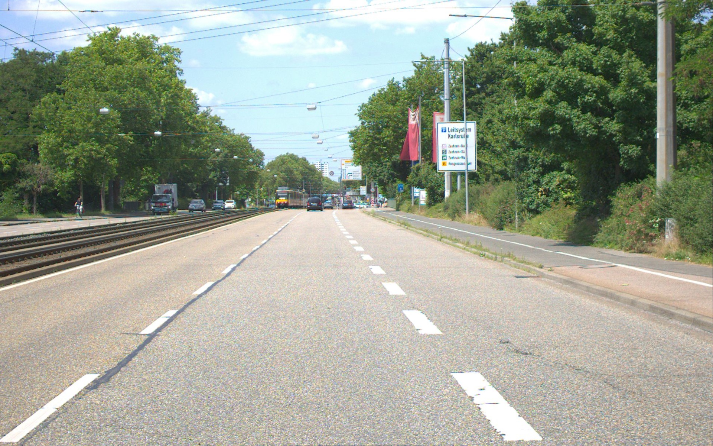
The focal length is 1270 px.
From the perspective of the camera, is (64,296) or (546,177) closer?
(64,296)

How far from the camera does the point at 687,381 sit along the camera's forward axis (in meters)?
10.6

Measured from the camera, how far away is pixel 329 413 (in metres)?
8.99

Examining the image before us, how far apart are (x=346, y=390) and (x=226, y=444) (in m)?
2.26

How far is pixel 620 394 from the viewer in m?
9.77

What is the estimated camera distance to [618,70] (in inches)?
1386

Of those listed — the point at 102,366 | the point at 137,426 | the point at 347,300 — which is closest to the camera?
the point at 137,426

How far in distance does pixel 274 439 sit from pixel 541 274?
59.9 feet

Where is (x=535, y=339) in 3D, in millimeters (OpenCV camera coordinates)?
(1938, 1278, 13590)

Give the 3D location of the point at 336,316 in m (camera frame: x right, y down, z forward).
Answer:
(-0.22, 1.22, 16.01)

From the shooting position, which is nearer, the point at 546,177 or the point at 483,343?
the point at 483,343

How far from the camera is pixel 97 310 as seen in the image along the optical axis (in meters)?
16.8

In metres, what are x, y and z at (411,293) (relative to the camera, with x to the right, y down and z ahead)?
(0.90, 1.16, 19.98)

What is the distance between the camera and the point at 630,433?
8.26 m

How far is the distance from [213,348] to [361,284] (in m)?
9.49

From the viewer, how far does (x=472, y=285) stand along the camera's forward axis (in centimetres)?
2218

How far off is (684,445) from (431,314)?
27.5 feet

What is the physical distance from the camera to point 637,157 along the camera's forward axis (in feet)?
110

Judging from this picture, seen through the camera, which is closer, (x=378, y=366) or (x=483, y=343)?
(x=378, y=366)

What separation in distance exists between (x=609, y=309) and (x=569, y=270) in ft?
25.5

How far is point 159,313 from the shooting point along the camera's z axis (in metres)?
16.3

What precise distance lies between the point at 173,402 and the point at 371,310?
301 inches

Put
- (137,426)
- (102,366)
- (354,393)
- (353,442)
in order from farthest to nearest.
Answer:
1. (102,366)
2. (354,393)
3. (137,426)
4. (353,442)
